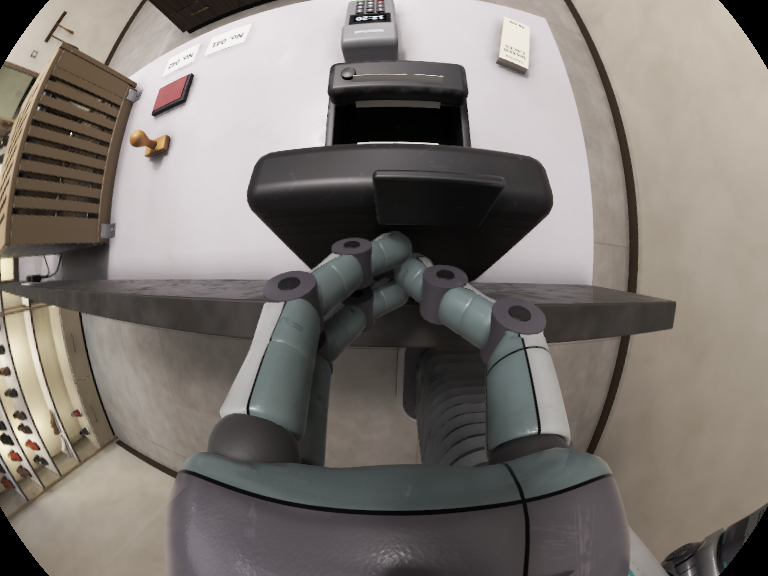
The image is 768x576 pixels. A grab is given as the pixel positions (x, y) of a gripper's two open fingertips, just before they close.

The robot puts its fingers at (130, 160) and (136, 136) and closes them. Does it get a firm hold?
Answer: No

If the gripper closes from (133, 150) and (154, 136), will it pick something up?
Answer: Yes

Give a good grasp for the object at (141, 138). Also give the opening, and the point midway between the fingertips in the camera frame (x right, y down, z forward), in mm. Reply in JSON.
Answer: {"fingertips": [[140, 154], [145, 130]], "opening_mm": 48, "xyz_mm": [-423, -256, 278]}

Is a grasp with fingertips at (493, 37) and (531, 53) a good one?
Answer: Yes

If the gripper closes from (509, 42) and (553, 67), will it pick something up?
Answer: No

